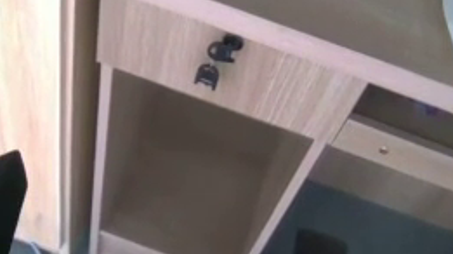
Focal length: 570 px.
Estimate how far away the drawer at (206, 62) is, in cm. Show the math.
True size ≈ 27.2 cm
Edge pixels: (99, 24), (348, 114)
Size in the image = √((348 - 99)² + (114 - 24)²) = 265 px
Distance from the camera = focal length × true size / size in the image = 570 × 27.2 / 265 = 58.5 cm
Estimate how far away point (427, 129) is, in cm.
60.1
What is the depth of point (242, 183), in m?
1.043
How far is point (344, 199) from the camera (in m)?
1.184
